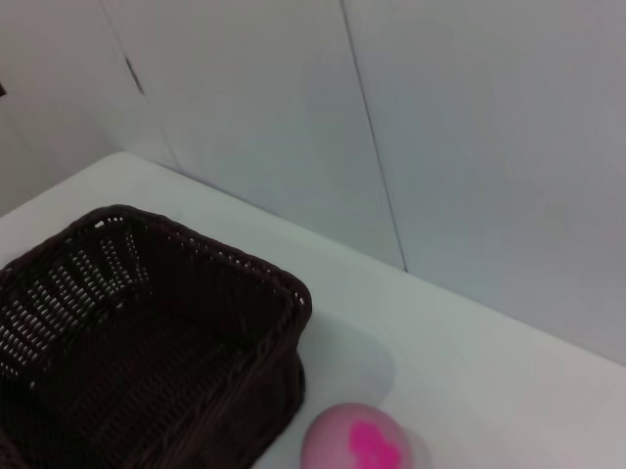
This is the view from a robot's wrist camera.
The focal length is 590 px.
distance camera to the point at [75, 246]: 21.2 inches
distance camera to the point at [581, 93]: 12.3 inches
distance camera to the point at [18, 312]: 20.4 inches
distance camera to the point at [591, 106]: 12.3 inches
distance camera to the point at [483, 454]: 15.2 inches
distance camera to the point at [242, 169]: 25.3 inches
